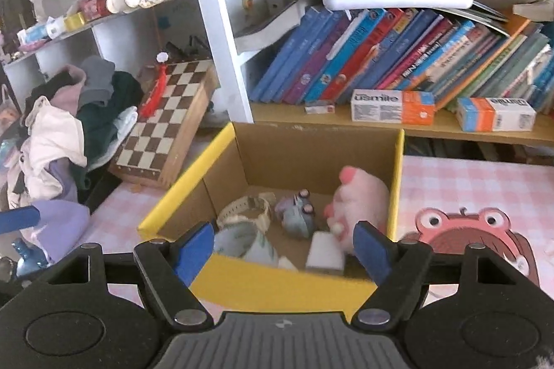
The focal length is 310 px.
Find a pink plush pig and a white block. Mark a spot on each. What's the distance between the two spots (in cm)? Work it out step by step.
Pink plush pig: at (359, 204), depth ≈ 32.5 cm
White block: at (326, 252), depth ≈ 33.7 cm
Offset in the image plane ≈ 6.6 cm
Depth offset = 33.7 − 32.5 = 1.2 cm
Total distance = √(offset in the image plane² + depth offset²) = √(6.6² + 1.2²) = 6.7 cm
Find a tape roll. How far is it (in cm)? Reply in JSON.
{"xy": [238, 244], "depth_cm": 36.7}
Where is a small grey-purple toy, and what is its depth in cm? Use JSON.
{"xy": [298, 213], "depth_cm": 37.4}
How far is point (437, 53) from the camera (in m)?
0.462
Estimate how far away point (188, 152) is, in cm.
60.4
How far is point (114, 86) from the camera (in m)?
0.625
